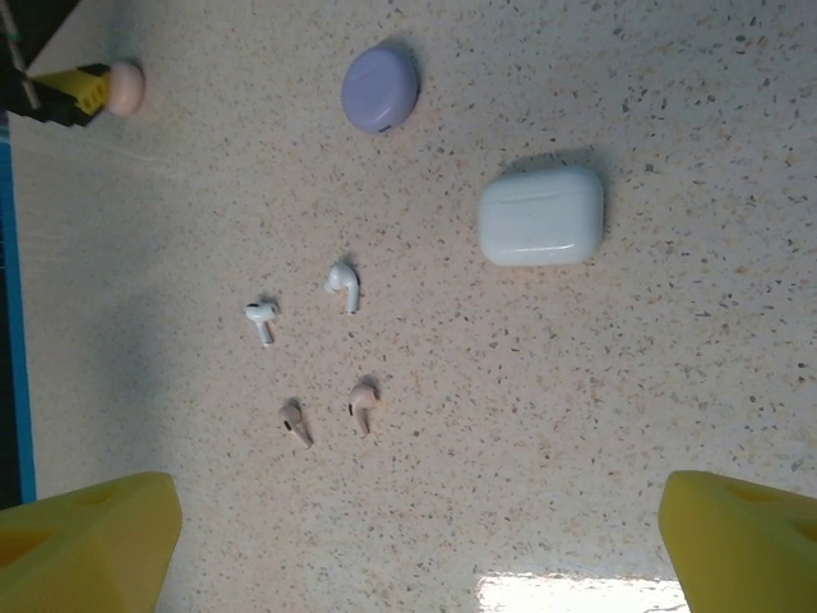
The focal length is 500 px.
### Should the camera swing left or right to carry the pink case at x=124, y=88 away from the centre of the view?
right

### If this image were displayed normally, would the shut white charging case at x=540, y=217 show up on the right or left half?
right

